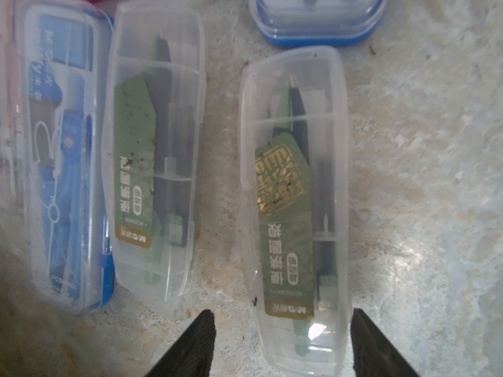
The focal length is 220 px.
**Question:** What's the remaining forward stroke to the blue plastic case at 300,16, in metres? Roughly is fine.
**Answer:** approximately 0.04 metres

